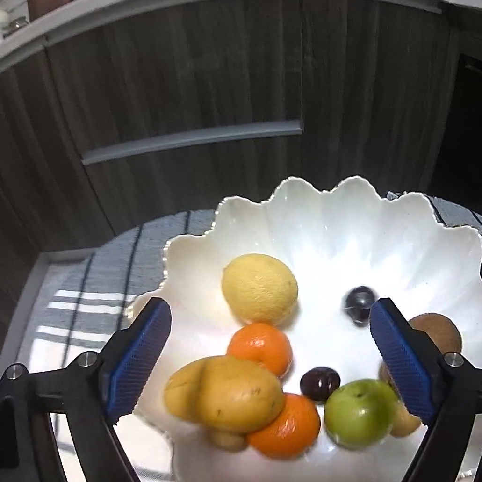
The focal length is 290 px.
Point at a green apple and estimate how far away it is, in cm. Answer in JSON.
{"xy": [360, 411], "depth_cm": 13.3}
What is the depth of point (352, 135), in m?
0.688
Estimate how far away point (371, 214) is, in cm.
25.8
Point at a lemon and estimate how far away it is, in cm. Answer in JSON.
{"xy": [259, 286], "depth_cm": 19.7}
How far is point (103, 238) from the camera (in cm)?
82.5
